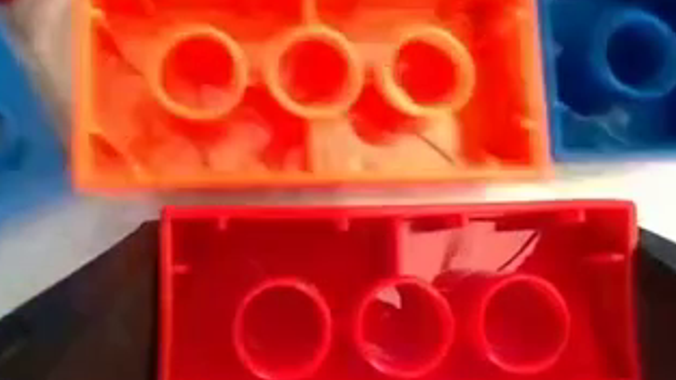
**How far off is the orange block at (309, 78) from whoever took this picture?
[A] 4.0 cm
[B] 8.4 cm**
[B]

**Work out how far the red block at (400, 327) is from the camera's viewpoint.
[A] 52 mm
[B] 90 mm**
[B]

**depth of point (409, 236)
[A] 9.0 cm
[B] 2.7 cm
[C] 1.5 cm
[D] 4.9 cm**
[A]

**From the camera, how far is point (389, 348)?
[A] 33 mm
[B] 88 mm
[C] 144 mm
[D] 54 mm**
[B]

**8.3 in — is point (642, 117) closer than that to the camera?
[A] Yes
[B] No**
[A]

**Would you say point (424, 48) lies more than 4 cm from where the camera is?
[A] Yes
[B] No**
[A]

